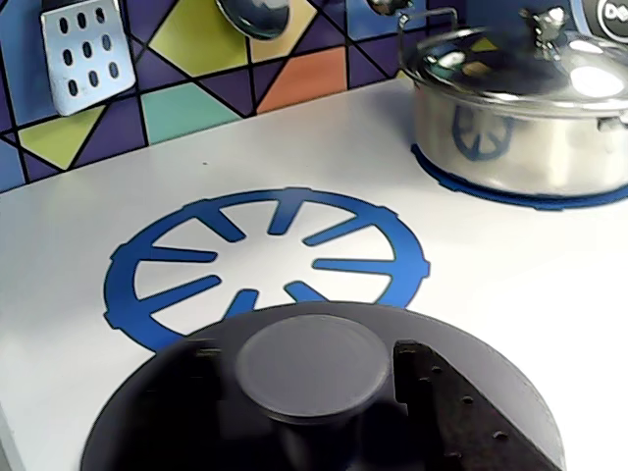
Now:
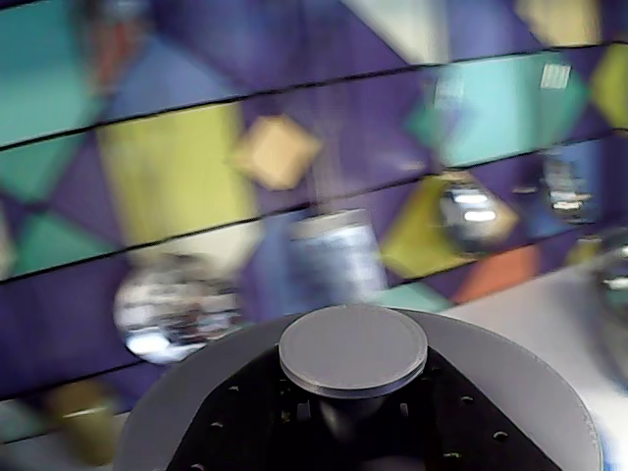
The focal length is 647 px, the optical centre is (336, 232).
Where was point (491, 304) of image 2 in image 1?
[289, 115]
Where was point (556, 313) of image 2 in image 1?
[364, 119]
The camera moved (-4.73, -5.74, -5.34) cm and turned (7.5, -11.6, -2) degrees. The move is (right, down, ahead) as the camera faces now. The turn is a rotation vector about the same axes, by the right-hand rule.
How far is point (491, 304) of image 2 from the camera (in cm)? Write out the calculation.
In image 1: (289, 115)
Lens distortion: small
Without the rotation = (289, 115) rotated by (-7.5, 11.6, 2) degrees = (423, 201)
Parallax in y = 201 - 304 = -103 px
Pixels from centre = 201 - 232 = -31 px
Depth = (focal length * move down - pixels from centre * move ahead) / parallax = (647 * (-5.74) - (-31) * (-5.34)) / (-103) = (-3713.78 - 165.54) / (-103) = -3879.32 / (-103) = 37.7 cm
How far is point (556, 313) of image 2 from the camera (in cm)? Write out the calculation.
In image 1: (364, 119)
Lens distortion: small
Without the rotation = (364, 119) rotated by (-7.5, 11.6, 2) degrees = (500, 206)
Parallax in y = 206 - 313 = -107 px
Pixels from centre = 206 - 232 = -26 px
Depth = (focal length * move down - pixels from centre * move ahead) / parallax = (647 * (-5.74) - (-26) * (-5.34)) / (-107) = (-3713.78 - 138.84) / (-107) = -3852.62 / (-107) = 36.0 cm
